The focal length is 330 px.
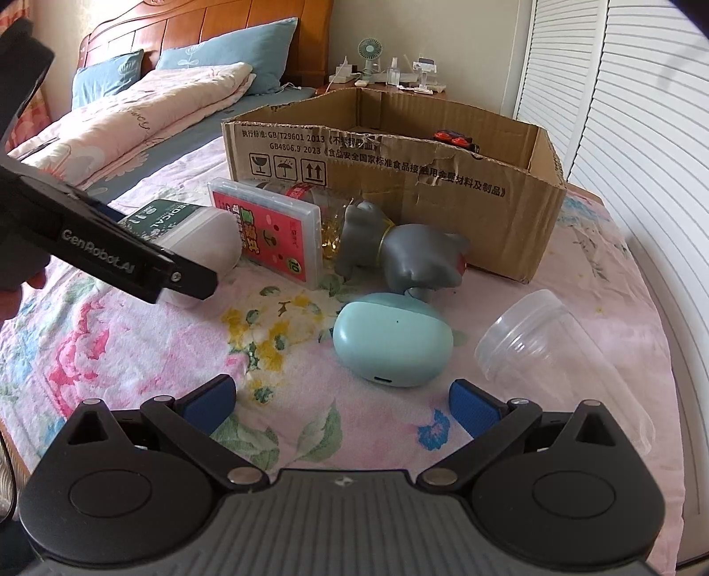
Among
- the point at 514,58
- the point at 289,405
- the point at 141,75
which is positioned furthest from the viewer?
the point at 141,75

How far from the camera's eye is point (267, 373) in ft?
0.521

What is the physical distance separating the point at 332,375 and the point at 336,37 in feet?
5.098

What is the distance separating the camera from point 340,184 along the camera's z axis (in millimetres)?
217

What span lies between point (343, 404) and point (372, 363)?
23mm

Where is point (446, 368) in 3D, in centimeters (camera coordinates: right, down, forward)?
(5.3, 3.3, 16.2)

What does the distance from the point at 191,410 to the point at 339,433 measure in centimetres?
6.8

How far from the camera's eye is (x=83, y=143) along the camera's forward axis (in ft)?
1.601

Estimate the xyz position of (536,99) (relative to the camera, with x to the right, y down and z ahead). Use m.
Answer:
(0.714, -0.756, 0.885)

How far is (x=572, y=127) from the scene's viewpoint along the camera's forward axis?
605mm

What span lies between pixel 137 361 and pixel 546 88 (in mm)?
1269

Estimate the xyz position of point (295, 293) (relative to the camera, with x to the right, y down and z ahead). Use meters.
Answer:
(-0.028, -0.006, 0.198)

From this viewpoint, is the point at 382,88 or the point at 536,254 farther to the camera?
the point at 382,88

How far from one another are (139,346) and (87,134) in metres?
0.704

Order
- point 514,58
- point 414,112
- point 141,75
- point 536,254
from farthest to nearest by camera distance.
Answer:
point 141,75
point 514,58
point 414,112
point 536,254

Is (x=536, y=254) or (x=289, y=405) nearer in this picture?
(x=289, y=405)

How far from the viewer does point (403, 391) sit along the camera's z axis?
0.153 meters

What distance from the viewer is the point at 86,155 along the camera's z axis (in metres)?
0.496

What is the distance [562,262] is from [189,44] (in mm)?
1735

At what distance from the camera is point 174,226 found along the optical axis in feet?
0.570

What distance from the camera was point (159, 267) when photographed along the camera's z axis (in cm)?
11.9

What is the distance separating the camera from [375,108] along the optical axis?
38.7 cm
